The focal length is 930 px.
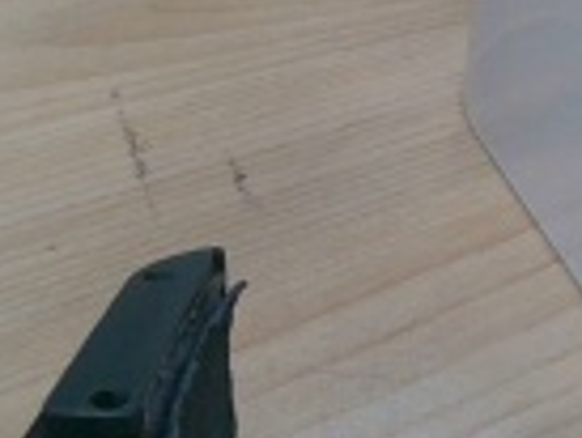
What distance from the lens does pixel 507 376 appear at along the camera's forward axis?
0.608 feet

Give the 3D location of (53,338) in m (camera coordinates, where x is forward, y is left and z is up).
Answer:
(0.197, 0.050, -0.025)

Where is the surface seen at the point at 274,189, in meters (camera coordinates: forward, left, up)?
(0.216, 0.004, 0.007)

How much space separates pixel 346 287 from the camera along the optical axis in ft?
0.654

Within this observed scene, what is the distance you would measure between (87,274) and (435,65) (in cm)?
10.1

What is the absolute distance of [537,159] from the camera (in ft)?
0.638

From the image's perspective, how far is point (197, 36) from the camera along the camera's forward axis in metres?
0.245

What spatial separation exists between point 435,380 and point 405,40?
0.316 ft

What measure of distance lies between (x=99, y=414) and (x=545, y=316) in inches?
5.51

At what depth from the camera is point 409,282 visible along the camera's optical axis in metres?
0.199

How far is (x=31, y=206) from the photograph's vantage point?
216mm

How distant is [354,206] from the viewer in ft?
0.693

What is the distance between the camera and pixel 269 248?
20.6cm

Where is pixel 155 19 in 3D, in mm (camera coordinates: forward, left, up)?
(249, 35, 52)

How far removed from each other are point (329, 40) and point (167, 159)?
0.178 ft

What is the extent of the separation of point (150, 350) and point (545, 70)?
125 mm

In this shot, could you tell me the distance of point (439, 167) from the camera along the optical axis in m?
0.216

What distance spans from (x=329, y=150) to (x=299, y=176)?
0.010 m
